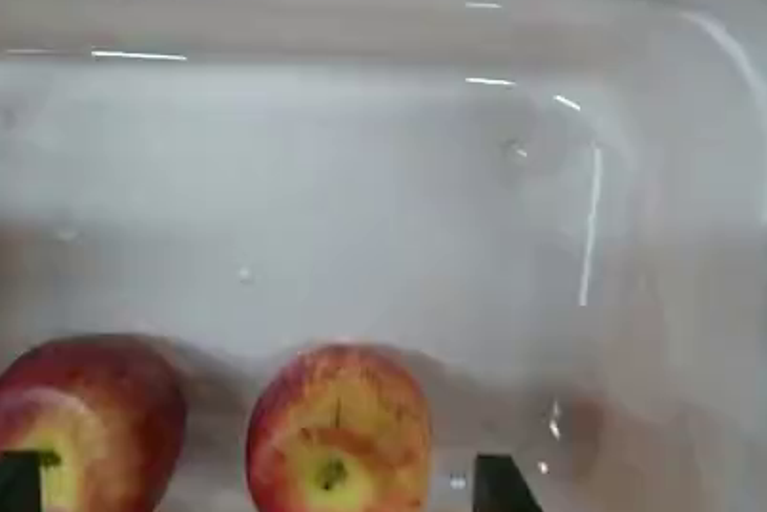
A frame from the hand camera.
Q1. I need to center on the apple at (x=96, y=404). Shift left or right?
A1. left

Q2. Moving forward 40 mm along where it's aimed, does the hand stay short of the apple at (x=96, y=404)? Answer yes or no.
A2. yes

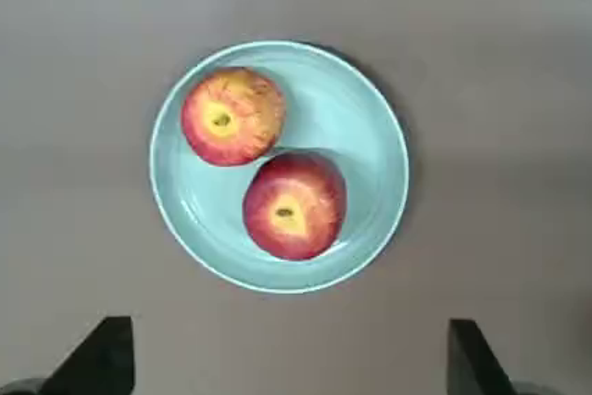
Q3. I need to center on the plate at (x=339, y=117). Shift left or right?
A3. right

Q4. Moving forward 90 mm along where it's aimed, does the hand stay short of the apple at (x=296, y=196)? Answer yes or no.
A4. yes

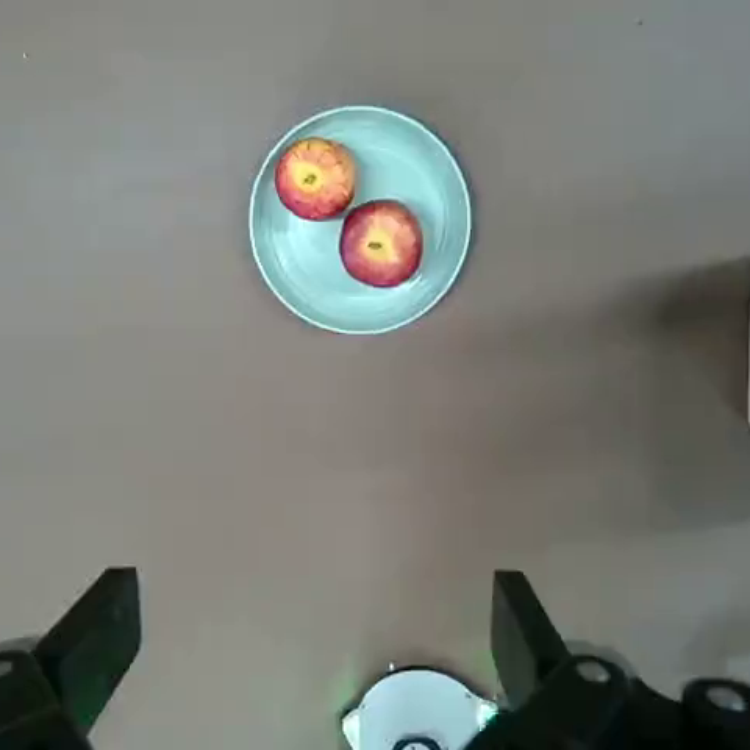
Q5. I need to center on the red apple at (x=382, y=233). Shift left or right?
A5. right

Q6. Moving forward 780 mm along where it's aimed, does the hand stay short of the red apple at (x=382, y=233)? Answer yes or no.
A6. no

